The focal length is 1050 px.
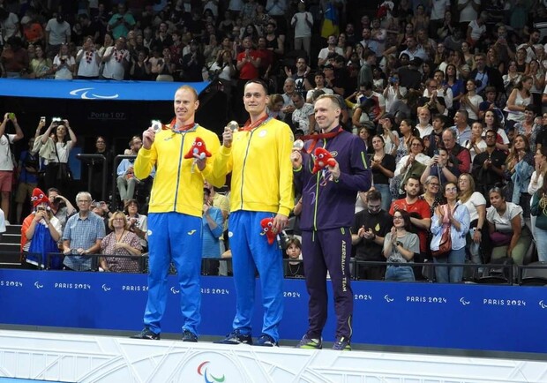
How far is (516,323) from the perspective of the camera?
35.3ft

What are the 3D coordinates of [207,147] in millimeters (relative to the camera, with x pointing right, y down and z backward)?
(-503, -334, -8047)

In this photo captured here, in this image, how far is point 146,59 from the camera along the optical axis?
19.6 metres

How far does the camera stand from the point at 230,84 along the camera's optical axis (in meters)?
18.5

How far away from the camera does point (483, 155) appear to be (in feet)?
43.5

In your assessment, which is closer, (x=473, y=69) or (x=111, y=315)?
(x=111, y=315)

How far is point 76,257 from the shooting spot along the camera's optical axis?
12.6 meters

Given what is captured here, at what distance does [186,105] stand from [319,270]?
1.65 meters

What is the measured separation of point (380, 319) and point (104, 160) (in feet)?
18.7

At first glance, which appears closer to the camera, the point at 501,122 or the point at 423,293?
the point at 423,293

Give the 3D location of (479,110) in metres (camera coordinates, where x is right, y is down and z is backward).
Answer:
(2.98, -1.17, -15.20)

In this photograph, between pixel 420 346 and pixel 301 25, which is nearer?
pixel 420 346

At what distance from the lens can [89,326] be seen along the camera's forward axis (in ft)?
41.0

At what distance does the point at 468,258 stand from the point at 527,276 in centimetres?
109

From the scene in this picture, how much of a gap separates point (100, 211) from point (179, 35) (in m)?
7.05

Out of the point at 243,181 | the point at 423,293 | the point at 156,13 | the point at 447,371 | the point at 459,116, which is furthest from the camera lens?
the point at 156,13

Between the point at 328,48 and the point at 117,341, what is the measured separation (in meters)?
11.9

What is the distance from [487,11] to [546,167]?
8.17 meters

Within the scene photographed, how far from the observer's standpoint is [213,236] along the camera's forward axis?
40.2 ft

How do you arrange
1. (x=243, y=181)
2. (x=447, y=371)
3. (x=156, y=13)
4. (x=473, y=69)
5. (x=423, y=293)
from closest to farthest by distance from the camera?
(x=447, y=371) < (x=243, y=181) < (x=423, y=293) < (x=473, y=69) < (x=156, y=13)

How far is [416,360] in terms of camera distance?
257 inches

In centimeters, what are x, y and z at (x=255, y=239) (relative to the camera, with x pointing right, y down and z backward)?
(-13, 35, -766)

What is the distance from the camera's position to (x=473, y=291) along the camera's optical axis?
10922 millimetres
